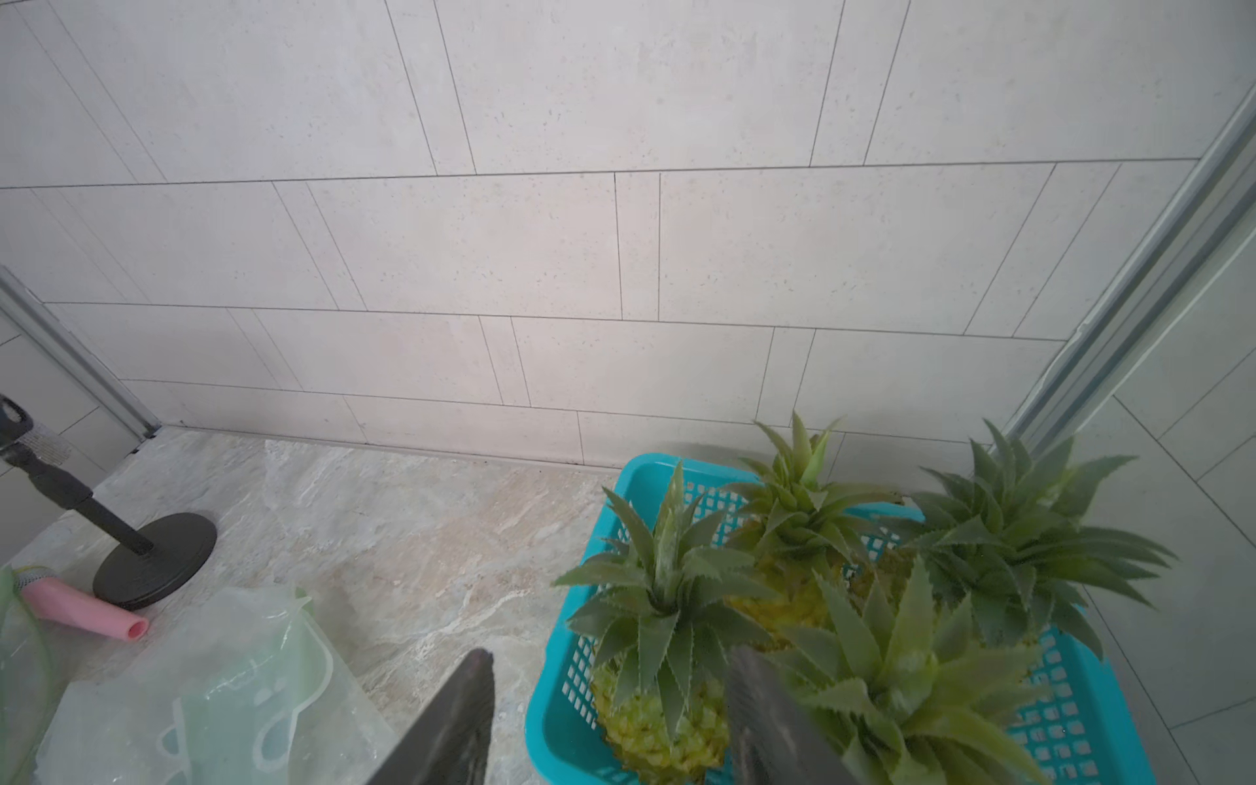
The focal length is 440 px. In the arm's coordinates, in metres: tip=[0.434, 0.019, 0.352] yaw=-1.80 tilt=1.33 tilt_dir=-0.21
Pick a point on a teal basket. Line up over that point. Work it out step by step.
Teal basket: pixel (1075, 731)
Spot straight below the gripper: below the image
Error right in the image ≈ 0.282 m
Error up in the image ≈ 0.058 m
Image right, in the arm's axes = (cos(yaw), sin(yaw)) = (cos(-1.80), sin(-1.80)) = (-0.227, -0.974)
Image up, in the arm's axes = (-sin(yaw), cos(yaw)) = (0.974, -0.227)
Move = error right * image right + error up * image up = 0.282 * (-0.227, -0.974) + 0.058 * (0.974, -0.227) = (-0.008, -0.288) m
New position = tip + move = (0.434, 0.019) + (-0.008, -0.288) = (0.426, -0.269) m
Distance to move = sqrt((-0.008)^2 + (-0.288)^2) = 0.288 m
Already lined up (within 0.02 m)? 0.288 >= 0.02, so no
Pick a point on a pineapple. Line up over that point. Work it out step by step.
Pineapple: pixel (660, 623)
Spot straight below the gripper: below the image
Error right in the image ≈ 0.016 m
Error up in the image ≈ 0.065 m
Image right, in the arm's axes = (cos(yaw), sin(yaw)) = (cos(-1.80), sin(-1.80)) = (-0.227, -0.974)
Image up, in the arm's axes = (-sin(yaw), cos(yaw)) = (0.974, -0.227)
Move = error right * image right + error up * image up = 0.016 * (-0.227, -0.974) + 0.065 * (0.974, -0.227) = (0.060, -0.030) m
New position = tip + move = (0.434, 0.019) + (0.060, -0.030) = (0.494, -0.011) m
Distance to move = sqrt(0.060^2 + (-0.030)^2) = 0.067 m
Already lined up (within 0.02 m)? 0.067 >= 0.02, so no
